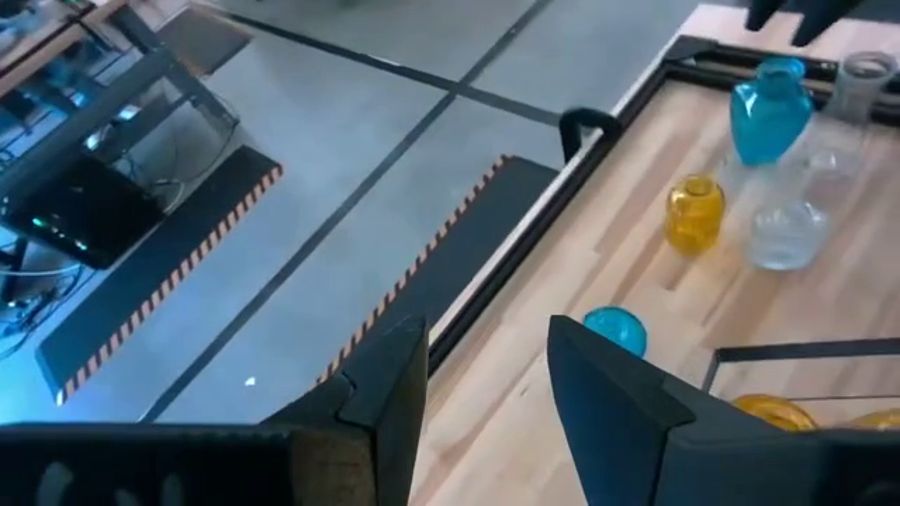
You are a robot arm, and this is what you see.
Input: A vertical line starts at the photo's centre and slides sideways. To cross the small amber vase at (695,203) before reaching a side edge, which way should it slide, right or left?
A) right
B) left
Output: A
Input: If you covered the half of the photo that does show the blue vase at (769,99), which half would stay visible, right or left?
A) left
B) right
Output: A
